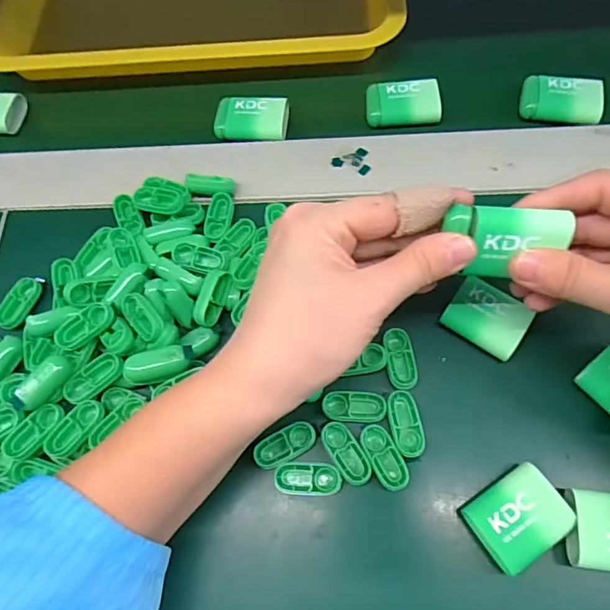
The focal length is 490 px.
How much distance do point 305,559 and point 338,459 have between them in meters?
0.052

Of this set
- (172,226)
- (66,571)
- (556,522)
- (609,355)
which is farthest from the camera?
(172,226)

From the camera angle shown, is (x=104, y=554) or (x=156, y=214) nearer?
(x=104, y=554)

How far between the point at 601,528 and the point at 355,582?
0.120 m

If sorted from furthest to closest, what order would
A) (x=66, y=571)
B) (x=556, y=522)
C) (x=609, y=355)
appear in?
(x=609, y=355)
(x=556, y=522)
(x=66, y=571)

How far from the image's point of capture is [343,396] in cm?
26.3

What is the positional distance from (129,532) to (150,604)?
43 mm

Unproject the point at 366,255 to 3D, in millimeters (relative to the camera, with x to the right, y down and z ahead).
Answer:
(29, -23, 226)

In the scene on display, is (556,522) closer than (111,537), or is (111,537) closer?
(111,537)

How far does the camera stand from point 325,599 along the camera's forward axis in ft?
0.800

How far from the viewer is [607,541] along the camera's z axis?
223 mm

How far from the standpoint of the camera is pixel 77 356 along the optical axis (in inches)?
10.69

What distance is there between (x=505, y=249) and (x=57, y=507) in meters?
0.211

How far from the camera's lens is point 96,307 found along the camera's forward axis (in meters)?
0.270

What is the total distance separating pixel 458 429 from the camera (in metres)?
0.275

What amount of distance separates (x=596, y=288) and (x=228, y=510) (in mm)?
199

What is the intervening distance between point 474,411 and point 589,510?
0.231ft

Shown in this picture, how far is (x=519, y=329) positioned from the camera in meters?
0.264

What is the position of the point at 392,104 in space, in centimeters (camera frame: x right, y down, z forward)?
(6.1, -14.1, 34.1)

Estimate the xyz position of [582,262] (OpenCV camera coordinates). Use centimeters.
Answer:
(11.6, -1.8, 20.2)

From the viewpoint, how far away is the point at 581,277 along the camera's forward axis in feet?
0.656

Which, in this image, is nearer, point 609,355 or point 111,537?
point 111,537

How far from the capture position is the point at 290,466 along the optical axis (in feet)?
0.834
